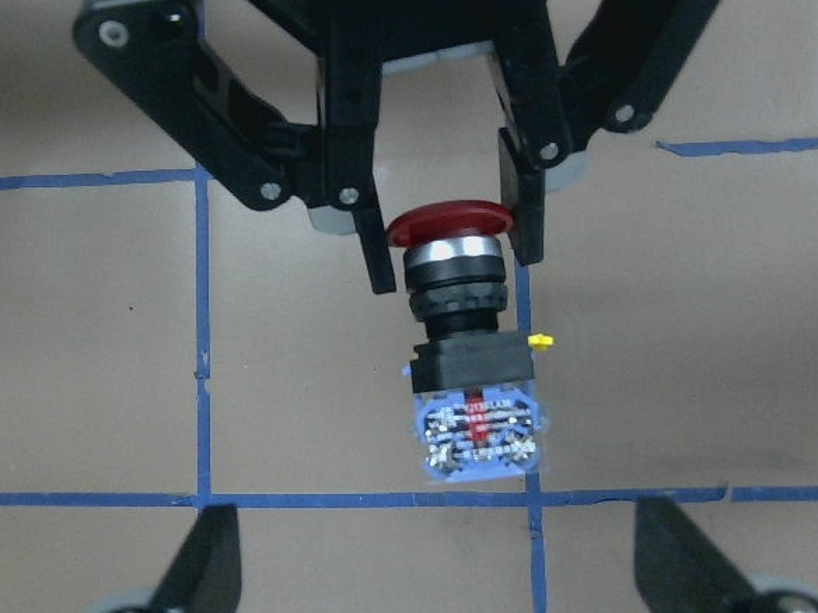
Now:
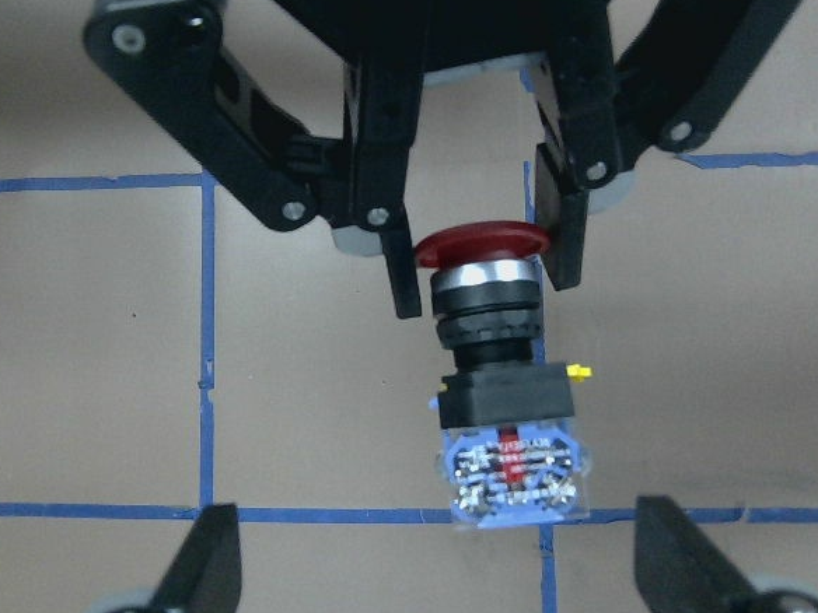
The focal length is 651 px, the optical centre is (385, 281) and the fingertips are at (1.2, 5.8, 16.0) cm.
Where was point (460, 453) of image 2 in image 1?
[430, 414]
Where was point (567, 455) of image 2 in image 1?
[528, 415]
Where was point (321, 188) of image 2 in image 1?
[296, 170]
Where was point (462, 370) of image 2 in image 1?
[432, 339]
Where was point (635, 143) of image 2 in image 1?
[584, 125]
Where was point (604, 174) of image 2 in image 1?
[556, 154]
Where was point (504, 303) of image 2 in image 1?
[470, 276]
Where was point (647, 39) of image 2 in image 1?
[595, 30]
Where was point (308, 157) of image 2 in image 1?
[284, 142]
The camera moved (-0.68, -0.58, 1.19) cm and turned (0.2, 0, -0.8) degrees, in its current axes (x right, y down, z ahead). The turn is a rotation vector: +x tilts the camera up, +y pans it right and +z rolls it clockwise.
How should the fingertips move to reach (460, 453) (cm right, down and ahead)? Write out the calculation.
Match in image 1: (430, 414)
Lens distortion: small
Without the rotation = (430, 414) rotated by (-0.2, 0, 0.8) degrees = (428, 417)
Parallax in y = 417 − 453 = -36 px
Pixels from centre = 417 − 281 = 136 px
Depth = (focal length × move down − pixels from centre × move ahead) / parallax = (651 × (-0.58) − 136 × 1.19) / (-36) = (-377.58 − 161.84) / (-36) = -539.42 / (-36) = 15.0 cm
Right of the camera = (x − centre x) × depth / focal length = (460 − 385) × 15.0 / 651 = 1.7 cm
Down from the camera = (y − centre y) × depth / focal length = (453 − 281) × 15.0 / 651 = 4.0 cm
Offset = (right, down, depth) − fingertips = (1.7, 4.0, 15.0) − (1.2, 5.8, 16.0) = (0.5, -1.8, -1.0) cm
Between the fingers? no
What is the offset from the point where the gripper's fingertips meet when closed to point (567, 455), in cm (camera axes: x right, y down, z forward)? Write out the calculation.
Match in image 1: (528, 415)
Lens distortion: small
Without the rotation = (528, 415) rotated by (-0.2, 0, 0.8) degrees = (526, 419)
Parallax in x = 526 − 567 = -41 px
Pixels from centre = 526 − 385 = 141 px
Depth = (focal length × move right − pixels from centre × move ahead) / parallax = (651 × (-0.68) − 141 × 1.19) / (-41) = (-442.68 − 167.79) / (-41) = -610.47 / (-41) = 14.9 cm
Right of the camera = (x − centre x) × depth / focal length = (567 − 385) × 14.9 / 651 = 4.2 cm
Down from the camera = (y − centre y) × depth / focal length = (455 − 281) × 14.9 / 651 = 4.0 cm
Offset = (right, down, depth) − fingertips = (4.2, 4.0, 14.9) − (1.2, 5.8, 16.0) = (3.0, -1.8, -1.1) cm
Between the fingers? no
